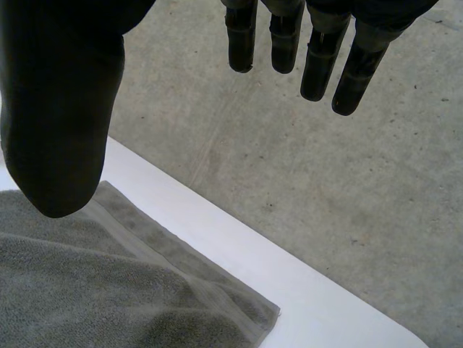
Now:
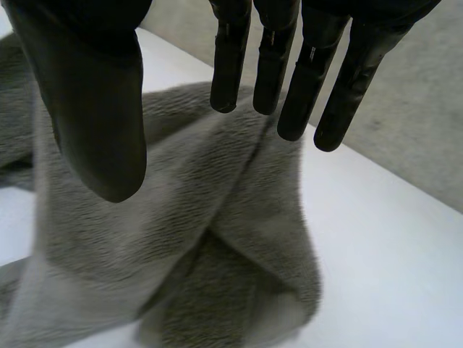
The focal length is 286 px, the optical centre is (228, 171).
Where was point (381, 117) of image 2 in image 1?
[274, 200]
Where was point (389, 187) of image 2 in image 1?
[282, 269]
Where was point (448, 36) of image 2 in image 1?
[319, 137]
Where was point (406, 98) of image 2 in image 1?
[293, 185]
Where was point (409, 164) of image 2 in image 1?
[301, 244]
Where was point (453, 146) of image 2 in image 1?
[333, 228]
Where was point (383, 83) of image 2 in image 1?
[273, 170]
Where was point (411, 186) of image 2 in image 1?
[303, 265]
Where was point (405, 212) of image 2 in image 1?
[292, 298]
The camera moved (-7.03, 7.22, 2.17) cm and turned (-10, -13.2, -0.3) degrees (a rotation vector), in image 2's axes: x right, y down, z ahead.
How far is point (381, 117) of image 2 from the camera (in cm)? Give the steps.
In image 1: (274, 200)
Lens distortion: small
Without the rotation = (274, 200) rotated by (10, 13.2, 0.3) degrees = (345, 150)
Parallax in x = 345 - 381 = -36 px
Pixels from centre = 345 - 228 = 117 px
Depth = (focal length · move right - pixels from centre · move ahead) / parallax = (286 · (-7.03) - 117 · 2.17) / (-36) = (-2010.58 - 253.89) / (-36) = -2264.47 / (-36) = 62.9 cm
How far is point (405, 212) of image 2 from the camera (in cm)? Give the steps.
In image 1: (292, 298)
Lens distortion: small
Without the rotation = (292, 298) rotated by (10, 13.2, 0.3) degrees = (359, 250)
Parallax in x = 359 - 405 = -46 px
Pixels from centre = 359 - 228 = 131 px
Depth = (focal length · move right - pixels from centre · move ahead) / parallax = (286 · (-7.03) - 131 · 2.17) / (-46) = (-2010.58 - 284.27) / (-46) = -2294.85 / (-46) = 49.9 cm
